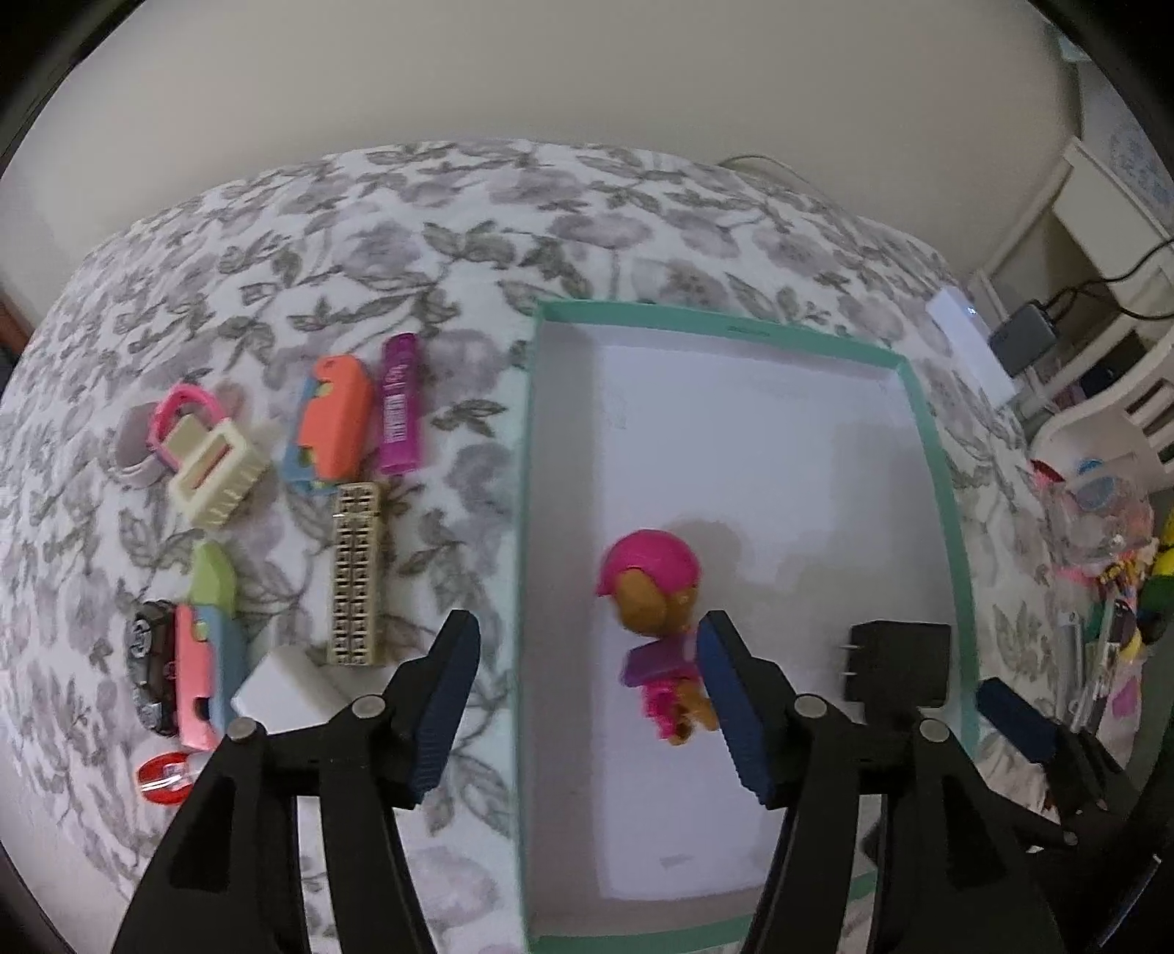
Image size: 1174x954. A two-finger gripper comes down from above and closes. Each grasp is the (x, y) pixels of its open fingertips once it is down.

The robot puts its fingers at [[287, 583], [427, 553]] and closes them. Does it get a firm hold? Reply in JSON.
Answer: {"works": false, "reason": "off_balance"}

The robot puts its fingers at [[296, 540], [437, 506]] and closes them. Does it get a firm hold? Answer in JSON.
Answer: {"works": true}

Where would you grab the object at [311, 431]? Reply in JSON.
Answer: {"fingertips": [[321, 528], [407, 506]]}

